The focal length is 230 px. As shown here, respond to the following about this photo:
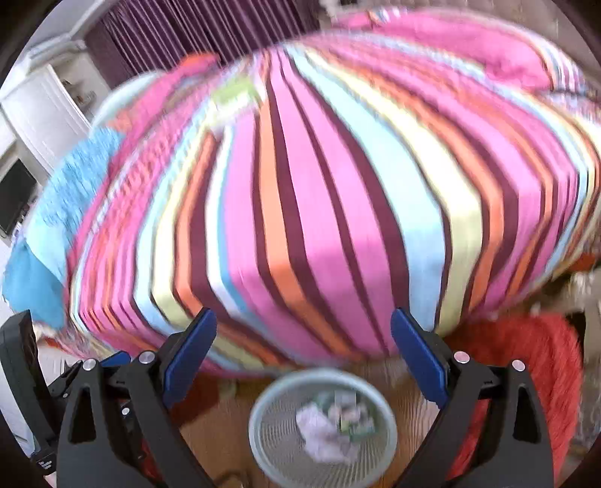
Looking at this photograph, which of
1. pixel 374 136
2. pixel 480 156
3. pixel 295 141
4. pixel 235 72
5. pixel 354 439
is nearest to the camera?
pixel 480 156

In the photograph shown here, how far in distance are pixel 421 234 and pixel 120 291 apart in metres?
0.329

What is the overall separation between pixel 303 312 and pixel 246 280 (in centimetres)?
5.5

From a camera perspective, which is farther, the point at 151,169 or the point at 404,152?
the point at 151,169

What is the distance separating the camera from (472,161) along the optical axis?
0.146 metres

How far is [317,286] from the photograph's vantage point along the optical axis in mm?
168

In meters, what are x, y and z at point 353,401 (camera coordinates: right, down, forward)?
(0.103, 0.335, 0.406)

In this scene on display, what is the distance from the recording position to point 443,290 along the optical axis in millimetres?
182

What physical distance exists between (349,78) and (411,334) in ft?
1.223

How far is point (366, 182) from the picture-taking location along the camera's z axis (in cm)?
16.8

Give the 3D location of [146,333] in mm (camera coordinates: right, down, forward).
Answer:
(-202, 112, 228)

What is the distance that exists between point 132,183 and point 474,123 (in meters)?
0.582

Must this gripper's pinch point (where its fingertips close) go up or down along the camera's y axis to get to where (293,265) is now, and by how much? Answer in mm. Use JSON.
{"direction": "up", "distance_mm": 23}

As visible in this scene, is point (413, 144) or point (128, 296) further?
point (128, 296)

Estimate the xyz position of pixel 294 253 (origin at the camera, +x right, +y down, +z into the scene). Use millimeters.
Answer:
(-7, 5, 163)

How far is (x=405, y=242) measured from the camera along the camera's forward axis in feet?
0.488

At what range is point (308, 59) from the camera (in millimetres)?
453

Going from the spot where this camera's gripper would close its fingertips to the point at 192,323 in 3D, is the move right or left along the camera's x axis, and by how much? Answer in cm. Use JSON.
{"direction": "left", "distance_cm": 5.3}

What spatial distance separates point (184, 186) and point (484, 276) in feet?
1.164

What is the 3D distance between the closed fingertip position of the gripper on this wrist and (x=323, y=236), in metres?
0.056

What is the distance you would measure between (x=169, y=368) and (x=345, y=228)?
0.135 m

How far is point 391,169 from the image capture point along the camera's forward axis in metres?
0.167

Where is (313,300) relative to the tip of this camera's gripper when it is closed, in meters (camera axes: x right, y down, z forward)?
(0.006, 0.006, 0.046)

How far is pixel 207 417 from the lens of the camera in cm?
53.7

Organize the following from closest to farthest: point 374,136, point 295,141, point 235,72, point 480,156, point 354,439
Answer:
1. point 480,156
2. point 374,136
3. point 295,141
4. point 354,439
5. point 235,72

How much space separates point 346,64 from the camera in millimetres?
353
